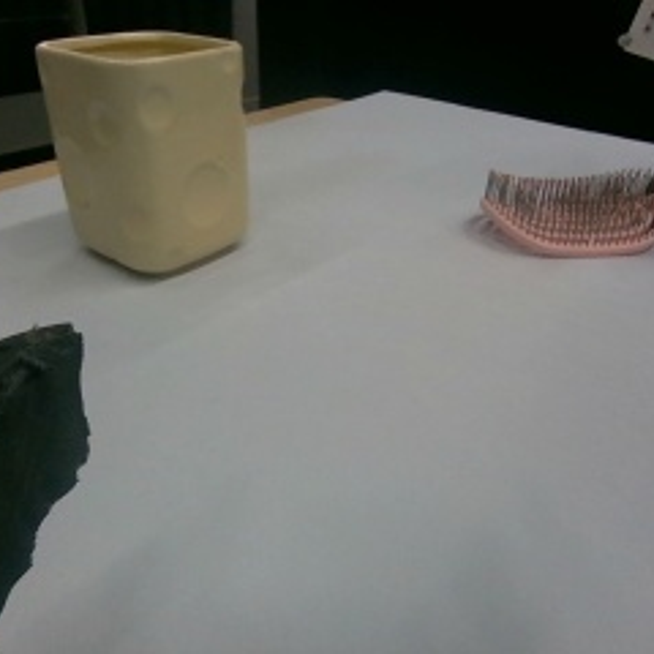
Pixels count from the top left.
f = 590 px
Between the pink hairbrush and the cream square cup, which is at greater depth? Use a full sentence.
Answer: Of the pink hairbrush and the cream square cup, the more distant from the viewpoint is the pink hairbrush.
I need the width of the cream square cup. Use a full sentence.
Answer: The real-world width of the cream square cup is close to 3.8 in.
